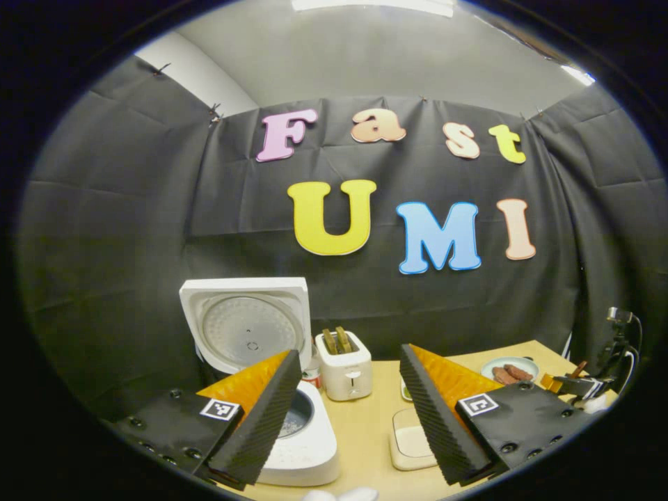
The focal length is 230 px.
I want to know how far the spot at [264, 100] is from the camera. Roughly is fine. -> 226cm
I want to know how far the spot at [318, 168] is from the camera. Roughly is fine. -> 93cm
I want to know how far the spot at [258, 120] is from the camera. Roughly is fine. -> 101cm
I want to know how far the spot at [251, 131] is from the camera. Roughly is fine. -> 100cm
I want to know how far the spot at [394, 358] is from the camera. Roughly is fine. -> 84cm
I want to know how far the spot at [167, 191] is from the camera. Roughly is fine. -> 78cm
